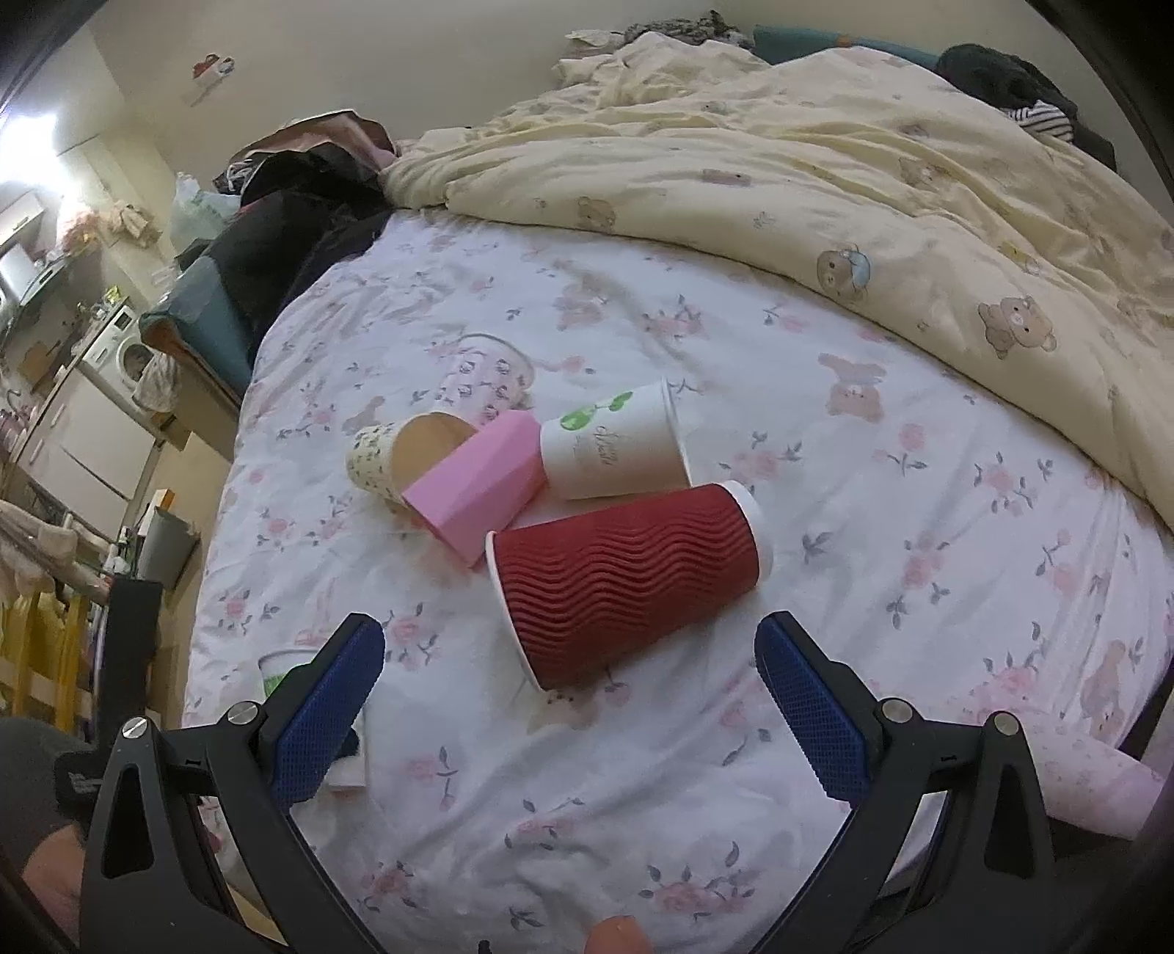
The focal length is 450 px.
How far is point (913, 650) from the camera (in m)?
0.171
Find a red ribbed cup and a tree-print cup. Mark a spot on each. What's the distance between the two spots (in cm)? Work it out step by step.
Red ribbed cup: at (593, 588), depth ≈ 19.1 cm
Tree-print cup: at (621, 445), depth ≈ 25.3 cm
Difference across the image ≈ 7.0 cm
Depth difference = 25.3 − 19.1 = 6.2 cm
Straight-line distance = √(difference across the image² + depth difference²) = √(7.0² + 6.2²) = 9.4 cm
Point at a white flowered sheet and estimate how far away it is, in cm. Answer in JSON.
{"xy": [955, 555], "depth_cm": 18.5}
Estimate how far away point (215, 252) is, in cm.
49.8
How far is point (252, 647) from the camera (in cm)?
29.9
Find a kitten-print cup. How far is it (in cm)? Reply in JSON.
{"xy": [486, 379], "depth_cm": 31.7}
